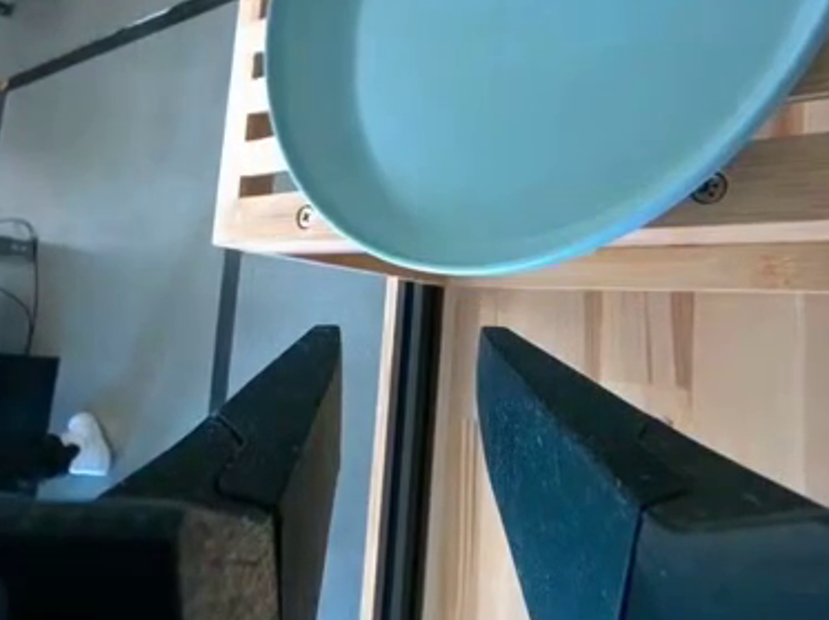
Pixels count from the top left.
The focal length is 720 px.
[request] Left or right of the gripper: the mint plate located at x=570, y=32?
[reply] Right
[request] how far is the mint plate located at x=570, y=32 off the gripper line vertically in the hand cam
[reply] Up by 40 millimeters
[request] How far in front of the end effector tip, along its axis, is the mint plate located at x=570, y=32?
[reply] Roughly 106 millimeters
